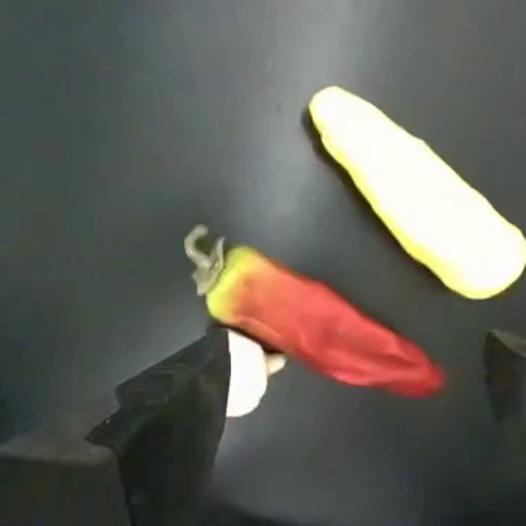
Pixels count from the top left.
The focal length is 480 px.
If an outpainting tool extended the scene outward past the yellow corn cob located at (418, 192), away from the red chilli located at (320, 329), which border would grow, right or left?
Answer:
right
Slicing the image top to bottom at a point between the red chilli located at (320, 329) and the yellow corn cob located at (418, 192), would the red chilli located at (320, 329) be in the left or right half?
Answer:
left
Scanning this photo from bottom to top, which of the red chilli located at (320, 329) or the yellow corn cob located at (418, 192) do you reach last?
Answer:
the yellow corn cob
